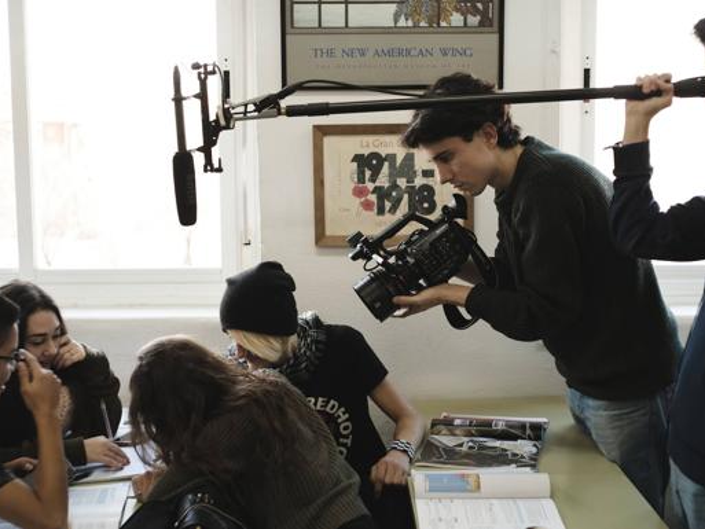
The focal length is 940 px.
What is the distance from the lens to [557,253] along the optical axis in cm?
177

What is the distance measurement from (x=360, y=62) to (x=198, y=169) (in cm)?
60

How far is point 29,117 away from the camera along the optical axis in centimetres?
281

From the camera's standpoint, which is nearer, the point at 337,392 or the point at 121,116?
the point at 337,392

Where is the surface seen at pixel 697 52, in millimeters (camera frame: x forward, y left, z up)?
(2761, -1011, 620)

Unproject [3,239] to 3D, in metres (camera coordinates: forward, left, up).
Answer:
(2.92, 1.08, 0.08)

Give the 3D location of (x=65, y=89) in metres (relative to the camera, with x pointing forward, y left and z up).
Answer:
(2.84, 0.87, 0.53)

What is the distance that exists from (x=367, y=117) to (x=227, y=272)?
682 millimetres

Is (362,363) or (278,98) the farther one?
(362,363)

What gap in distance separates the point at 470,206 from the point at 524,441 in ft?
2.52

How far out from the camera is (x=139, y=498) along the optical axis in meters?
1.79

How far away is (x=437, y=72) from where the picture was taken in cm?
254

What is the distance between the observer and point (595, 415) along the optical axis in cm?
195

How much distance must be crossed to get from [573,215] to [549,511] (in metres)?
0.55

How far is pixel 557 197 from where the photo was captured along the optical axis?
5.83 feet

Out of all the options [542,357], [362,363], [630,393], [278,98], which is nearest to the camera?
[278,98]

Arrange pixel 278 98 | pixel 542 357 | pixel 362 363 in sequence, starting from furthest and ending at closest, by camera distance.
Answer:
pixel 542 357, pixel 362 363, pixel 278 98

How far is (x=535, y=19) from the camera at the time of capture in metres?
2.55

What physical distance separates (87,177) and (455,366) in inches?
49.1

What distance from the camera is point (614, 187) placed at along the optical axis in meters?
1.61

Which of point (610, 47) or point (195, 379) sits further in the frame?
point (610, 47)

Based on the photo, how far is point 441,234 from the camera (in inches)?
76.5

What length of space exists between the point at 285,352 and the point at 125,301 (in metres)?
0.96
